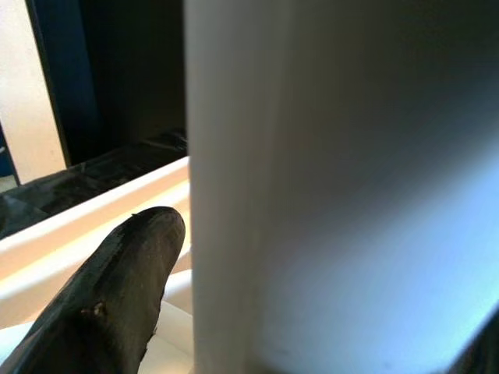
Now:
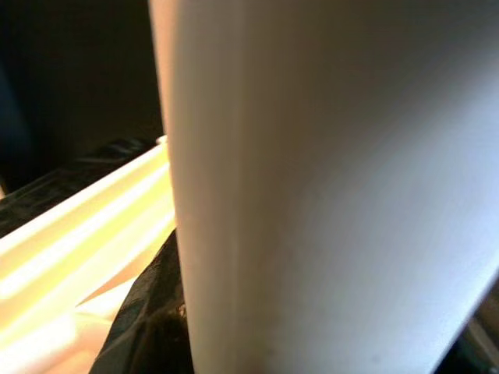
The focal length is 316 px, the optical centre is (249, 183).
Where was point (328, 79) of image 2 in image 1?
out of view
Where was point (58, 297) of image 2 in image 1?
hidden
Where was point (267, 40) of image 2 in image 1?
out of view
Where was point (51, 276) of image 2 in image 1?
hidden
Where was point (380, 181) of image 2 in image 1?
out of view
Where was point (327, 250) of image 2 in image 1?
out of view
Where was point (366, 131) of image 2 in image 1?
out of view
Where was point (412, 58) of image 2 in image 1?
out of view
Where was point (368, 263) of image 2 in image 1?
out of view
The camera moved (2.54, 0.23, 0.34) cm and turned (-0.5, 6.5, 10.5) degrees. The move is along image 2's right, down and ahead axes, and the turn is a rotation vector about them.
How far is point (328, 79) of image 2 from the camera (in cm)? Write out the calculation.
Match in image 1: out of view, so can't triangulate
Depth by eye ≈ 4.2 cm
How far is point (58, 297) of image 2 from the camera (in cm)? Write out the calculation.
Match in image 1: hidden, so can't triangulate
Depth by eye ≈ 20.6 cm
